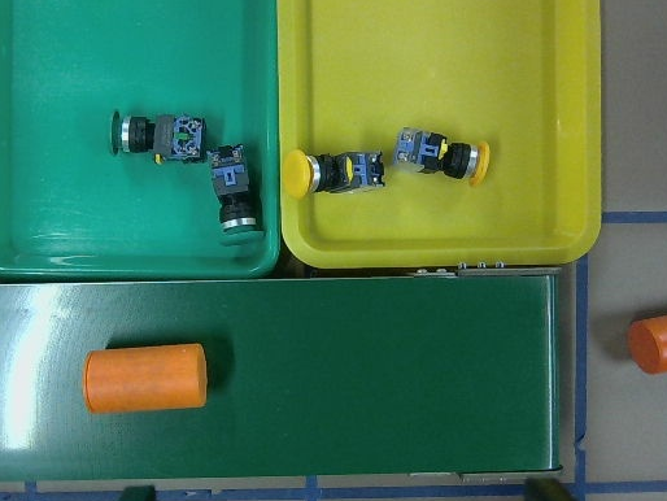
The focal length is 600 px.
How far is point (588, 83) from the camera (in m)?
0.50
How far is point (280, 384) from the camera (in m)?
0.46
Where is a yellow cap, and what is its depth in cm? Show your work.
Location: (296, 173)
Edges: (297, 149), (297, 199)
Apparent size = 199 − 149 = 50 px
True size ≈ 3.8 cm
Depth = focal length × true size ÷ apparent size = 600 × 3.8 ÷ 50 = 45.6 cm
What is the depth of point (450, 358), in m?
0.46
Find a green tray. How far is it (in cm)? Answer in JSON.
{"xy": [77, 44], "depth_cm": 51.5}
